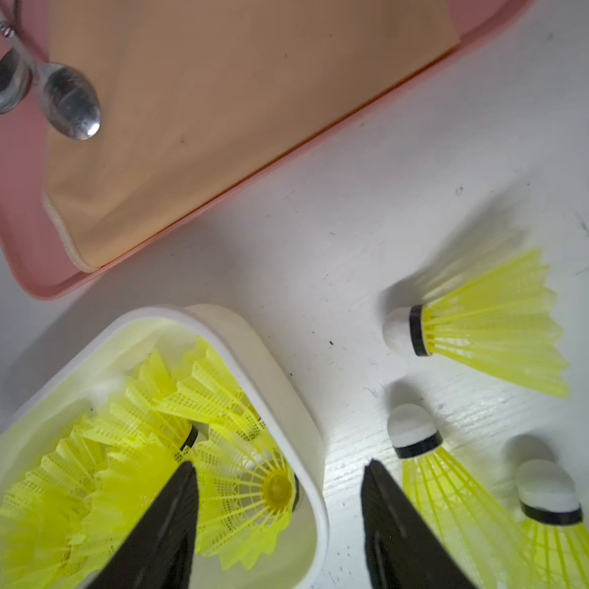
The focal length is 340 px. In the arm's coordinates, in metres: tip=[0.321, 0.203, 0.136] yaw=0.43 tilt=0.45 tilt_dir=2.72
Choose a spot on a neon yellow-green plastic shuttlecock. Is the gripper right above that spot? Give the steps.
Neon yellow-green plastic shuttlecock: at (562, 556)
Going straight down, the gripper lands at: (336, 346)
Gap right in the image ≈ 0.116 m
Gap up in the image ≈ -0.081 m
Image right, in the arm's axes = (cos(yaw), sin(yaw)) = (cos(0.43), sin(0.43)) = (0.909, 0.417)
Image up, in the arm's axes = (-sin(yaw), cos(yaw)) = (-0.417, 0.909)
Move = gap right × image right + gap up × image up = 0.116 × (0.909, 0.417) + (-0.081) × (-0.417, 0.909) = (0.139, -0.025) m
New position = tip + move = (0.321, 0.203) + (0.139, -0.025) = (0.460, 0.178) m
Distance to move = √(0.139² + (-0.025)²) = 0.141 m
Lined up (within 0.02 m)? 0.141 ≥ 0.02, so no
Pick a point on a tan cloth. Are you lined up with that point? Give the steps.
Tan cloth: at (223, 73)
Going straight down, the gripper lands at: (336, 346)
Gap right in the image ≈ -0.069 m
Gap up in the image ≈ 0.155 m
Image right, in the arm's axes = (cos(yaw), sin(yaw)) = (cos(0.43), sin(0.43)) = (0.909, 0.417)
Image up, in the arm's axes = (-sin(yaw), cos(yaw)) = (-0.417, 0.909)
Move = gap right × image right + gap up × image up = -0.069 × (0.909, 0.417) + 0.155 × (-0.417, 0.909) = (-0.127, 0.112) m
New position = tip + move = (0.321, 0.203) + (-0.127, 0.112) = (0.194, 0.315) m
Distance to move = √((-0.127)² + 0.112²) = 0.169 m
Lined up (within 0.02 m)? 0.169 ≥ 0.02, so no
